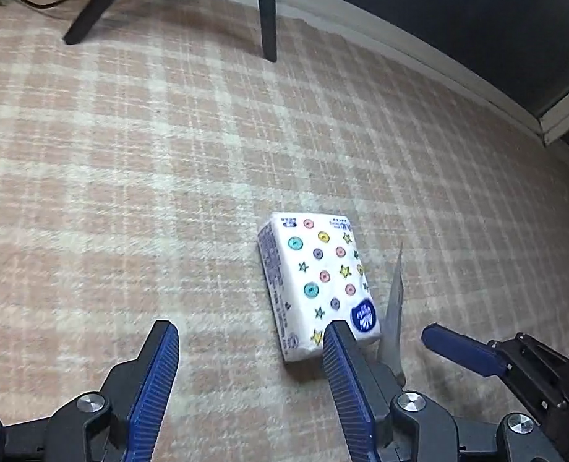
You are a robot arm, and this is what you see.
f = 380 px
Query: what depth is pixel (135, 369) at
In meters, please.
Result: 0.086
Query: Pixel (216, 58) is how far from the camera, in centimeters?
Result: 27.8
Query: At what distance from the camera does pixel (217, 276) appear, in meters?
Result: 0.193
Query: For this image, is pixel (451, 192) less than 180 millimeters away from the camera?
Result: Nope.
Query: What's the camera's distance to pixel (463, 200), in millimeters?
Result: 368
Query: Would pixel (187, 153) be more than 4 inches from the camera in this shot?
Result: Yep.
